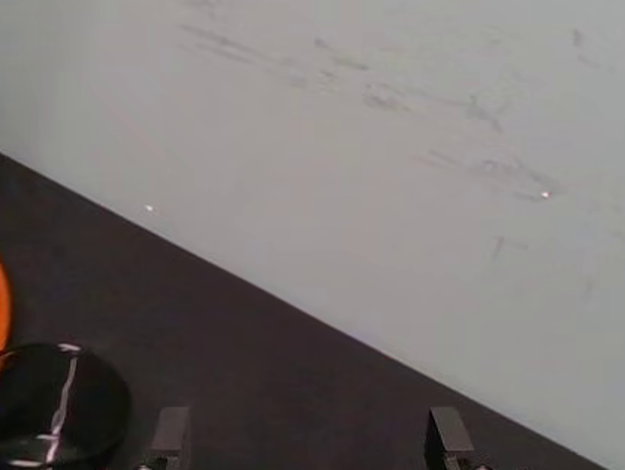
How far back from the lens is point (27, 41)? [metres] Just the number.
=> 0.470
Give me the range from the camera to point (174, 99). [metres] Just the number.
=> 0.445
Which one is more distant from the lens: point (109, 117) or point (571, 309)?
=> point (109, 117)
